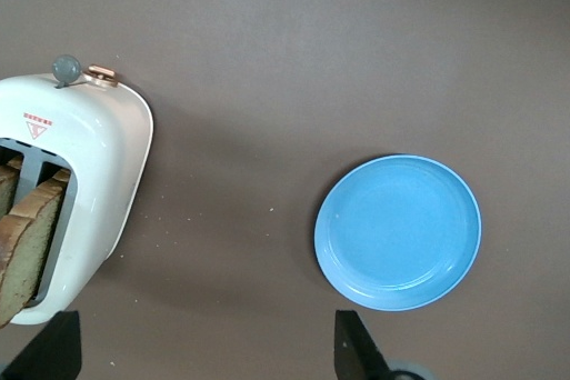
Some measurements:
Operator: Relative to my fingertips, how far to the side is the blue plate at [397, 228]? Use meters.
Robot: From here, 0.209 m to the right.
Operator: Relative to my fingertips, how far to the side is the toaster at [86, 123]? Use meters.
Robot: From here, 0.114 m to the left.
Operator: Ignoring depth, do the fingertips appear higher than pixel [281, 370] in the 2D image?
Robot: Yes.
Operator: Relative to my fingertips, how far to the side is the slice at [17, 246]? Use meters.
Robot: From here, 0.147 m to the left.
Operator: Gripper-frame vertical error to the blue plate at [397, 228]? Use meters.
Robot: It's 0.060 m down.
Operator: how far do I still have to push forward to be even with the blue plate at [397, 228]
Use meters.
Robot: About 0.366 m, forward only.
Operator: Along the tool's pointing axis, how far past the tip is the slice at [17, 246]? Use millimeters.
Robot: I'd say 141 mm.
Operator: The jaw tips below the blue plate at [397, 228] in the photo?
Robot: Yes.
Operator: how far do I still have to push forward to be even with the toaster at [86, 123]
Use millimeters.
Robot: About 195 mm.
